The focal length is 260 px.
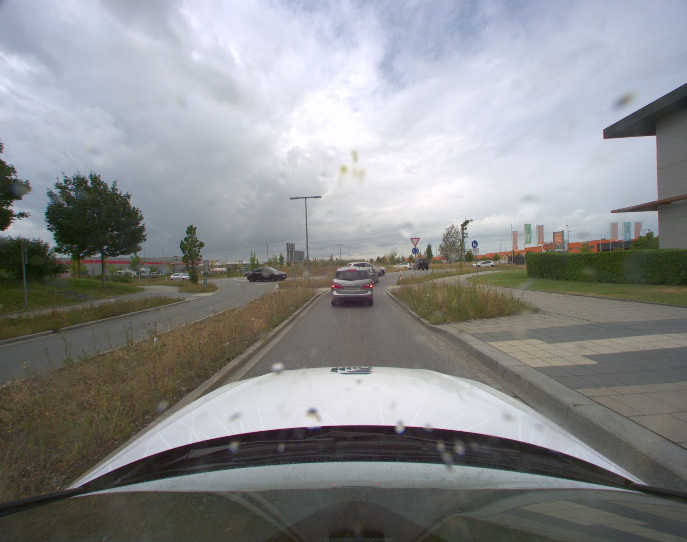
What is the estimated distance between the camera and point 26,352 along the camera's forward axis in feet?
18.9

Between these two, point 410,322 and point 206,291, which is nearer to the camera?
point 410,322

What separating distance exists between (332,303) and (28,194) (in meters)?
16.5

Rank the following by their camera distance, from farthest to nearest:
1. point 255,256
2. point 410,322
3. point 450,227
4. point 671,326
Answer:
1. point 255,256
2. point 450,227
3. point 410,322
4. point 671,326

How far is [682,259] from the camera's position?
8993mm

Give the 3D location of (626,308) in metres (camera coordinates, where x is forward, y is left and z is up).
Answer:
(6.34, -6.86, -0.95)

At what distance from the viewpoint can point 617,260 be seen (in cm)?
1121

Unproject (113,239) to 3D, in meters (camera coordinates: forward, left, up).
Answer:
(18.02, 16.49, 2.08)

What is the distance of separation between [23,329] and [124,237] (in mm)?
16479

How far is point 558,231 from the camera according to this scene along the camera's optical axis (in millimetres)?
54239

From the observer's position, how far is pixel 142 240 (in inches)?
798

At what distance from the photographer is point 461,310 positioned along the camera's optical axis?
6805 mm

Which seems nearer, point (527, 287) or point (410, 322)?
point (410, 322)

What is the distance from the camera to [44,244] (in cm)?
1754

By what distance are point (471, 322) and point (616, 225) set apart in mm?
82044

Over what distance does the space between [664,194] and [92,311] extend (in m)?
28.8

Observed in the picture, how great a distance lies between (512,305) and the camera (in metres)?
6.92

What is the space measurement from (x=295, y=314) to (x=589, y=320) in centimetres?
741

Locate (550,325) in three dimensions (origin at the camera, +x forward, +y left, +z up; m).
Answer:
(5.30, -4.17, -1.13)

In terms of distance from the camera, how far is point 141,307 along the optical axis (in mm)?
11526

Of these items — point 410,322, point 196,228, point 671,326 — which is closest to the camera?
point 671,326

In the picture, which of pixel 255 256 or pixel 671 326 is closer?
pixel 671 326

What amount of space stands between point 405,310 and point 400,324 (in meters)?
2.34
